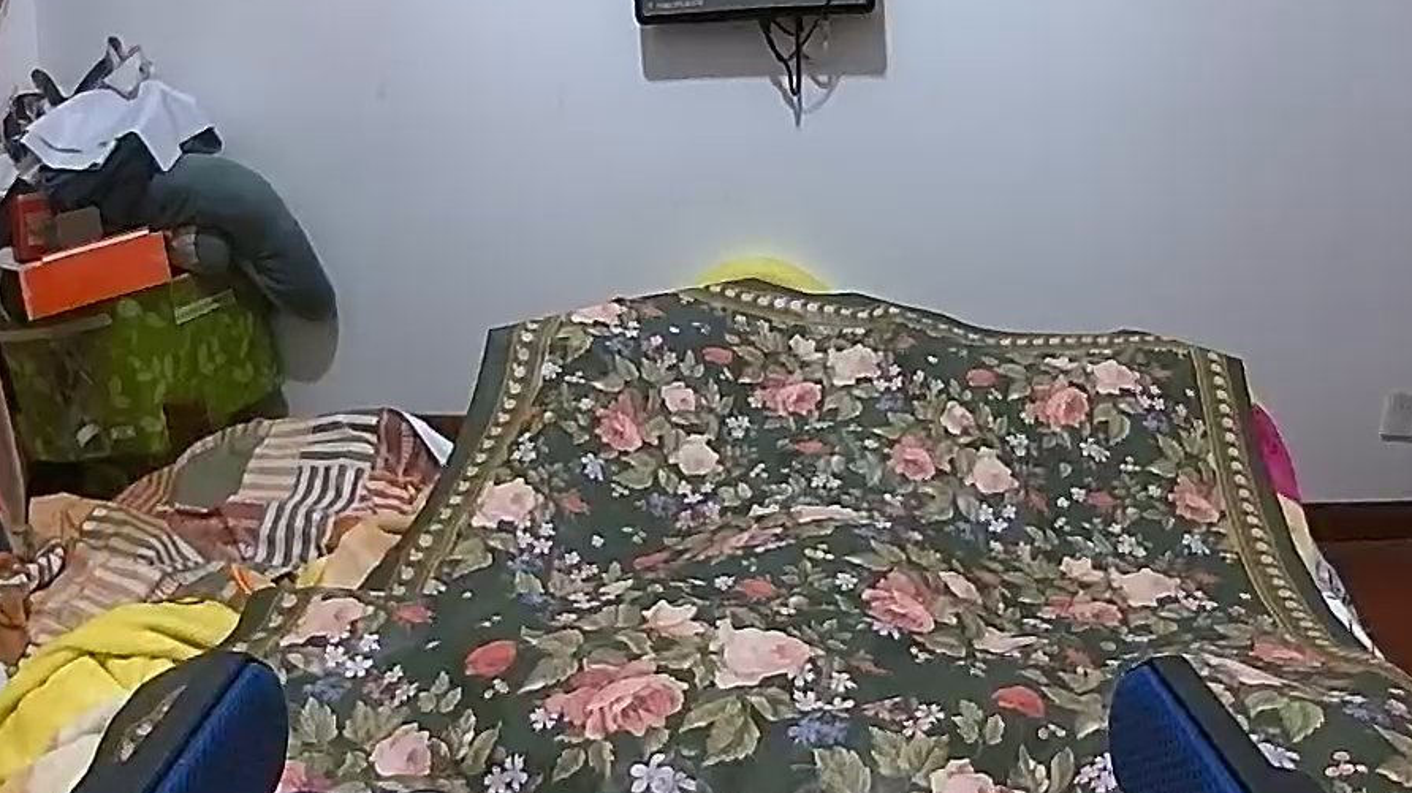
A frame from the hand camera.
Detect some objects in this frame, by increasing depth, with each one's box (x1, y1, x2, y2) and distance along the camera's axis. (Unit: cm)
- orange box: [17, 230, 171, 320], 149.7 cm
- red box: [9, 193, 54, 263], 151.2 cm

